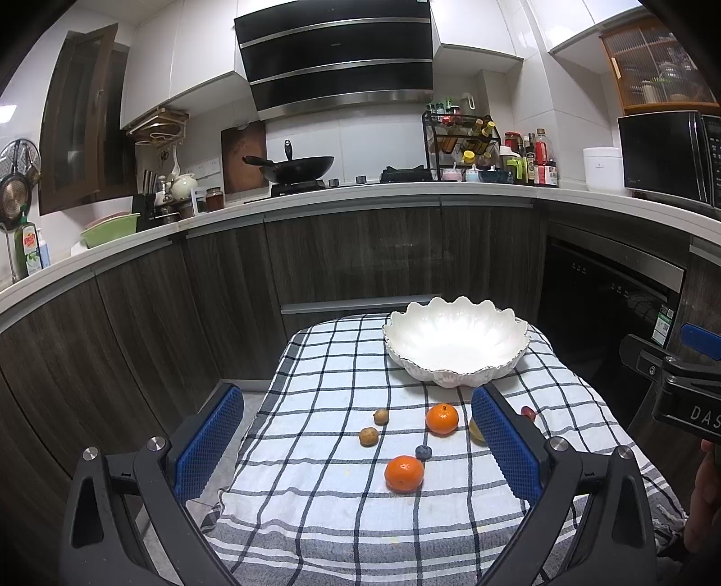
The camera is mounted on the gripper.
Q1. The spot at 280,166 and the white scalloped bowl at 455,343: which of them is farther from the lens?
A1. The spot at 280,166

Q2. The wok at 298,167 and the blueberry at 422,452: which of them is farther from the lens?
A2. The wok

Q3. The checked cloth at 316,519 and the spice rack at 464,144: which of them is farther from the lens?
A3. The spice rack

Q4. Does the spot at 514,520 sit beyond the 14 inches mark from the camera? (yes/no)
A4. No

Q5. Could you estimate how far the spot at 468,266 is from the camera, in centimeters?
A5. Approx. 91 centimeters

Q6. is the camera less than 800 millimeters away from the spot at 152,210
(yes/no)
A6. No

